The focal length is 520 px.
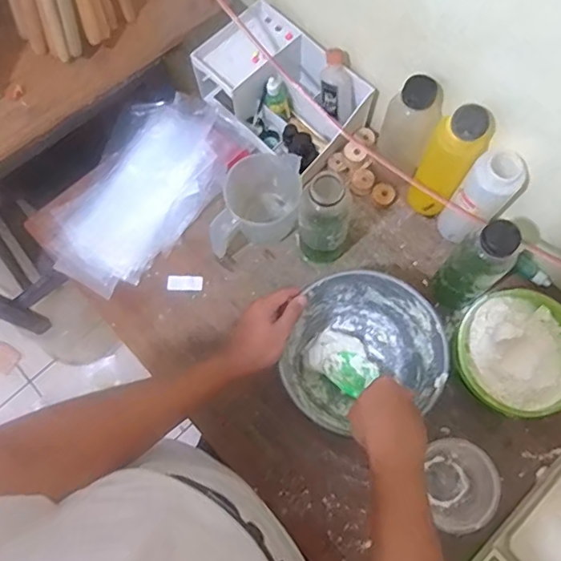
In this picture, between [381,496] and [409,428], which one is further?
[409,428]

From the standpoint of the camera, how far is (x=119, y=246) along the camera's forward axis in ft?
2.490

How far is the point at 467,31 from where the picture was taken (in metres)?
0.555

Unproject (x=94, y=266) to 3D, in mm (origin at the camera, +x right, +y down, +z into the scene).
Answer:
(-265, -20, 749)

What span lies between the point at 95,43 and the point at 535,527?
844 millimetres

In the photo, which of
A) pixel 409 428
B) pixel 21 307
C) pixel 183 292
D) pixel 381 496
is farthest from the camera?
pixel 21 307

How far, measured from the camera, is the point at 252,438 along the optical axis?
26.83 inches

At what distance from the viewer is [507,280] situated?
75.1cm

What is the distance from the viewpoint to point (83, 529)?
350 millimetres

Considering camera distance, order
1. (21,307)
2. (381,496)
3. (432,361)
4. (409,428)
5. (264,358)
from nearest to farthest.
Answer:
(381,496)
(409,428)
(264,358)
(432,361)
(21,307)

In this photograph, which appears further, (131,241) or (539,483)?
(131,241)

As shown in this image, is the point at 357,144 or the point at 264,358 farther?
the point at 357,144

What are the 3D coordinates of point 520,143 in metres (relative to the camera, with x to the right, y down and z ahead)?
(0.278, -0.158, 0.606)

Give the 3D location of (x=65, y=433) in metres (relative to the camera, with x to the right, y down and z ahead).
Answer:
(-0.175, 0.124, 0.426)

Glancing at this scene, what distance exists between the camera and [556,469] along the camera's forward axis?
2.126 ft

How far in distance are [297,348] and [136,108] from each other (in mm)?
468

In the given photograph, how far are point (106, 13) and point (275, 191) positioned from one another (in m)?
0.350

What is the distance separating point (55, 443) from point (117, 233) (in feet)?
1.334

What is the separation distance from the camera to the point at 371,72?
73.4 cm

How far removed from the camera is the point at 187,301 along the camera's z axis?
2.437 feet

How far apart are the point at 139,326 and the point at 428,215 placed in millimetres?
443

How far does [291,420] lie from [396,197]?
0.357 meters

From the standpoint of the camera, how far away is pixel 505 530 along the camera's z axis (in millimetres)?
624
